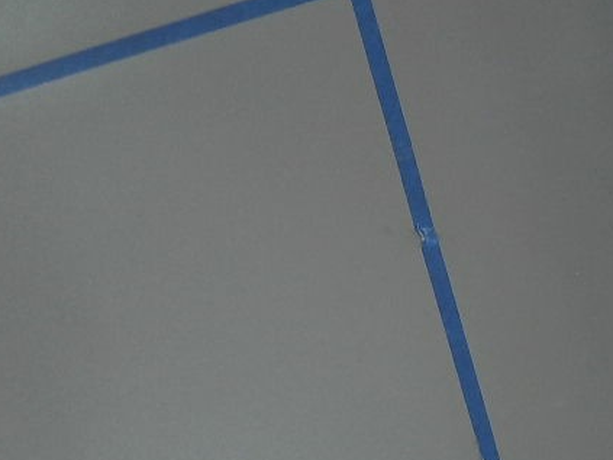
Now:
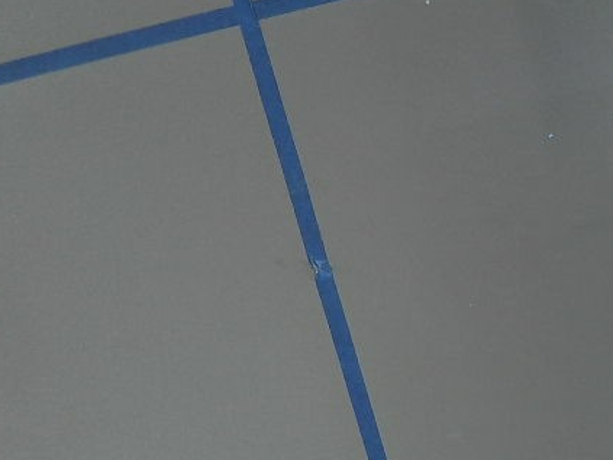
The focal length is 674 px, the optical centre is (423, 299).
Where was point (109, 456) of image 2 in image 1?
[226, 416]
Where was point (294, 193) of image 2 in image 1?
[402, 160]
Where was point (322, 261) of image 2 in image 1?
[428, 228]
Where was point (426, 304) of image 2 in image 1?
[533, 271]
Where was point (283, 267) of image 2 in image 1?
[390, 234]
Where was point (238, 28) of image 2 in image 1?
out of view
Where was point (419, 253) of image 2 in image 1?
[526, 219]
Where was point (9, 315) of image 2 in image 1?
[134, 281]
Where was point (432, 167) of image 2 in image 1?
[541, 131]
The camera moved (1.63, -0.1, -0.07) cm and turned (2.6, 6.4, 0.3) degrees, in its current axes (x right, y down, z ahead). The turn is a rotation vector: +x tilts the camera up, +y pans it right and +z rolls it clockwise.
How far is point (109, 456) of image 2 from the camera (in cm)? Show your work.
Same point in image 1: (226, 416)
Lens distortion: small
With the camera's turn undone = (226, 416) rotated by (-2.6, -6.4, -0.3) degrees = (140, 455)
Disparity in x = 140 - 109 = 31 px
Pixels from centre = 140 - 423 = -283 px
Depth = (focal length × move right - pixels from centre × move ahead) / disparity = (674 × 1.63 - (-283) × (-0.07)) / 31 = (1098.62 - 19.81) / 31 = 1078.81 / 31 = 34.8 cm
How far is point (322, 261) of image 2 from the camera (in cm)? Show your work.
Same point in image 1: (428, 228)
Lens distortion: small
With the camera's turn undone = (428, 228) rotated by (-2.6, -6.4, -0.3) degrees = (352, 259)
Disparity in x = 352 - 322 = 30 px
Pixels from centre = 352 - 423 = -71 px
Depth = (focal length × move right - pixels from centre × move ahead) / disparity = (674 × 1.63 - (-71) × (-0.07)) / 30 = (1098.62 - 4.97) / 30 = 1093.65 / 30 = 36.5 cm
